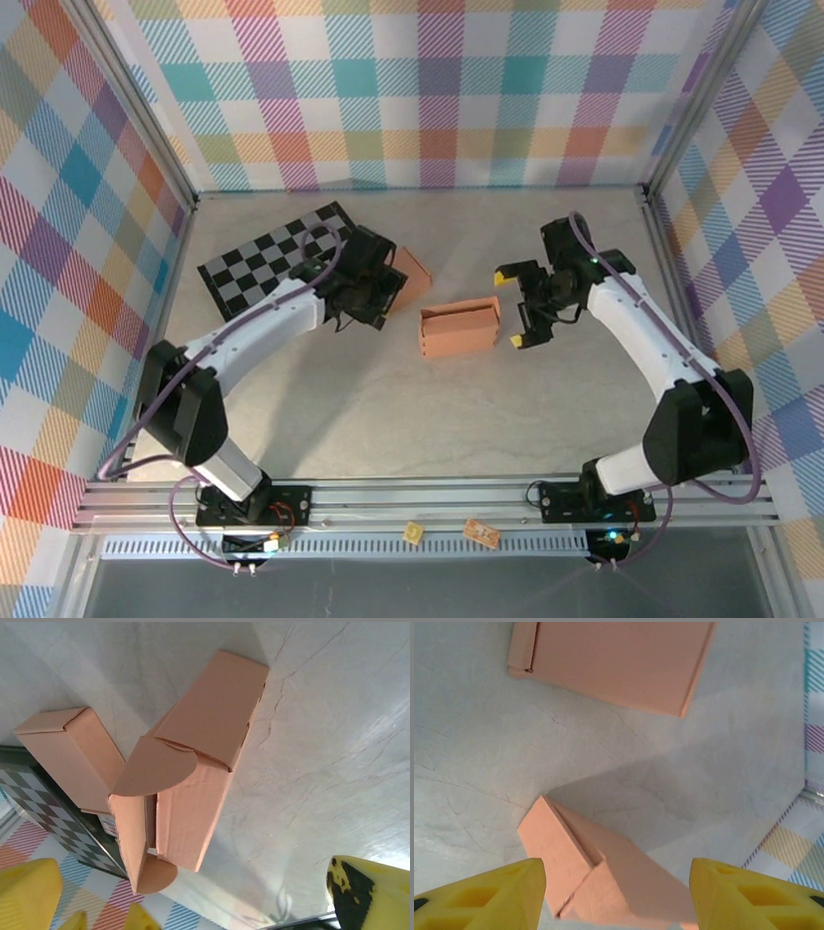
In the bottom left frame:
> my fingertips and the paper box at pixel (192,788), less than 4 centimetres apart?
nope
